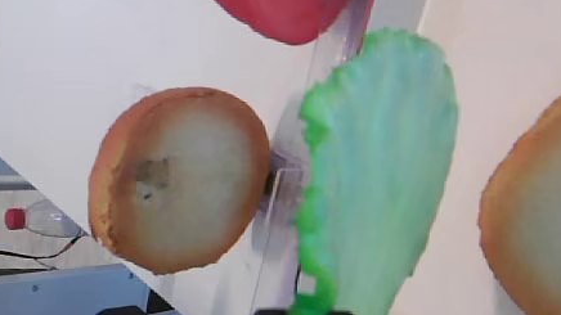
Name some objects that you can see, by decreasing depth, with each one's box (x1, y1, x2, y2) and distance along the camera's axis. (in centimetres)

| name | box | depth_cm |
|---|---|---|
| plastic bottle | [4, 199, 84, 238] | 95.9 |
| red plastic object | [4, 208, 26, 230] | 91.9 |
| brown toy bread bun | [89, 87, 269, 274] | 29.4 |

